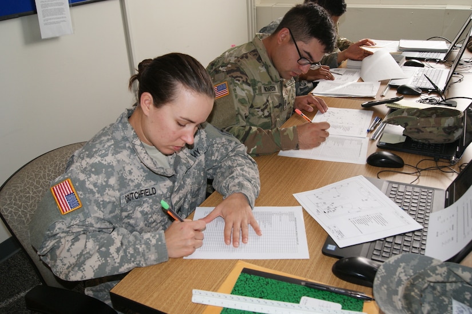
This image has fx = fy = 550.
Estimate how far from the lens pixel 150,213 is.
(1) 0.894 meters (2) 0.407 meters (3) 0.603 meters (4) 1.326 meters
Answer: (4) 1.326 meters
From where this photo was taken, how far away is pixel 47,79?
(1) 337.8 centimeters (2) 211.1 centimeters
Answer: (2) 211.1 centimeters
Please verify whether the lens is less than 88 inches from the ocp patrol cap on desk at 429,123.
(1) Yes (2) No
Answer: (1) Yes
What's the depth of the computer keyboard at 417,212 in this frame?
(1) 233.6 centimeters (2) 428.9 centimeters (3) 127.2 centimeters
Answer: (3) 127.2 centimeters
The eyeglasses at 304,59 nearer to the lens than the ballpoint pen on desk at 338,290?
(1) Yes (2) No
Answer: (2) No
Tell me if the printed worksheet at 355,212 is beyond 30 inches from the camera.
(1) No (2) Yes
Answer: (2) Yes
